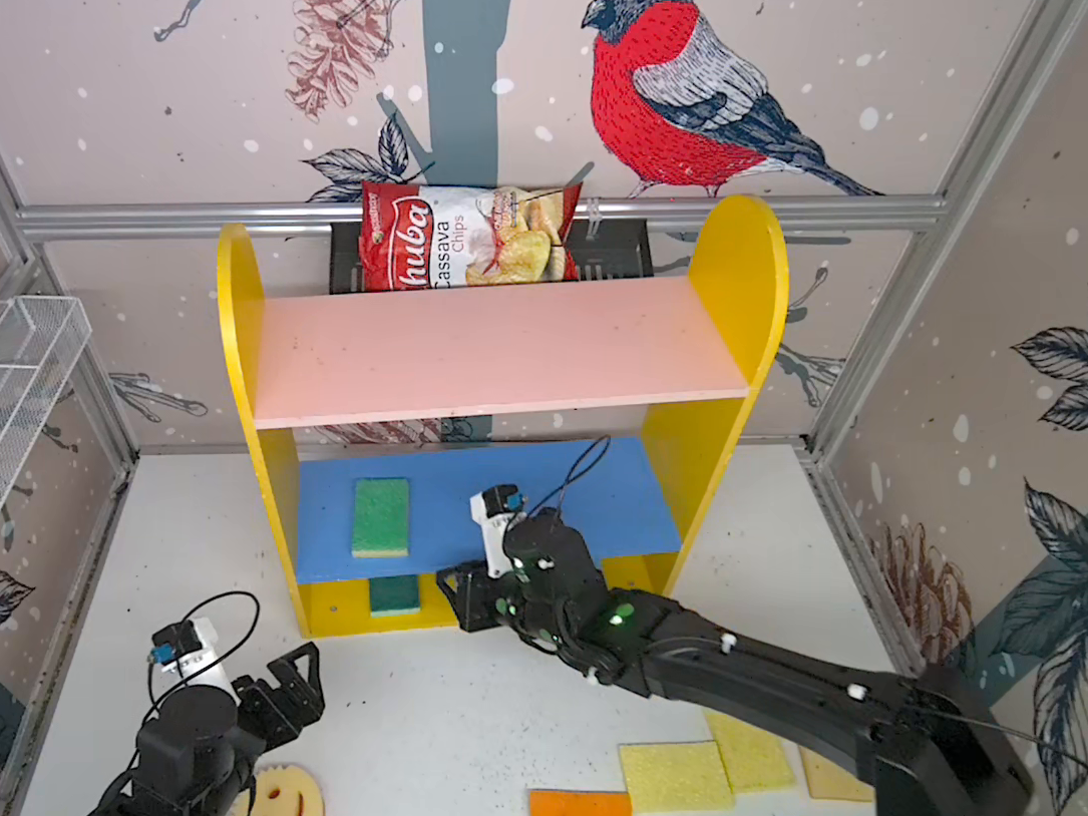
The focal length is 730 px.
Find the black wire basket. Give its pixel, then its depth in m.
(607, 246), 0.950 m
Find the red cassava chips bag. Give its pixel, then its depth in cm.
(415, 238), 88.3 cm
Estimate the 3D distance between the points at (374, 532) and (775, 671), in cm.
51.3
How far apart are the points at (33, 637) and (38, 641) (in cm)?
0.9
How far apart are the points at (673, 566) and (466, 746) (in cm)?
35.4
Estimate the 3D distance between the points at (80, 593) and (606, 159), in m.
0.97
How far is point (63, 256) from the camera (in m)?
0.99
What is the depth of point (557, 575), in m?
0.63
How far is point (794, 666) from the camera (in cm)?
52.3
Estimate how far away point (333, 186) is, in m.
0.94
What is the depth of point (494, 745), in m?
0.91
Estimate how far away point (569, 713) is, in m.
0.93
